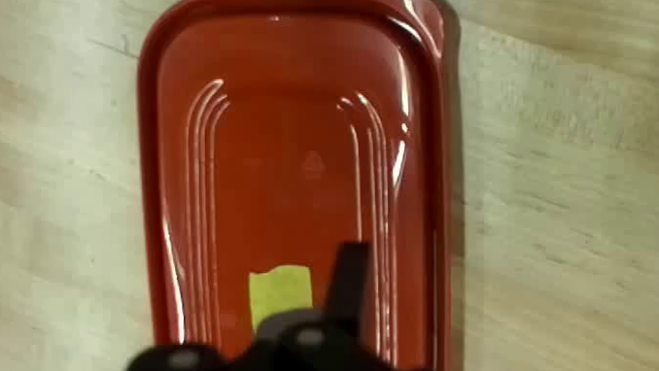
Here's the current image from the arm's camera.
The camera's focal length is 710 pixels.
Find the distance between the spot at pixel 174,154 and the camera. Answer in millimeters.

272 mm

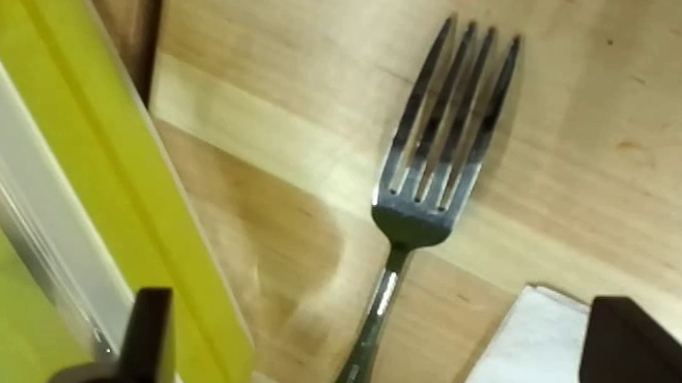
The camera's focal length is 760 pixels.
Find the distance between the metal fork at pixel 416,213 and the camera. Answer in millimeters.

234 mm

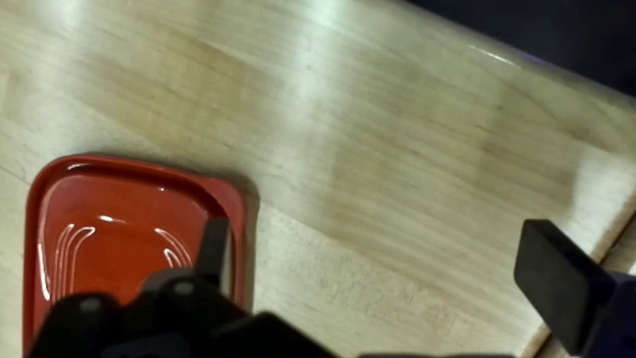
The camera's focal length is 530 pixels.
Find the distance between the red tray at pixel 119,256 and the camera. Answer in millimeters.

243 mm

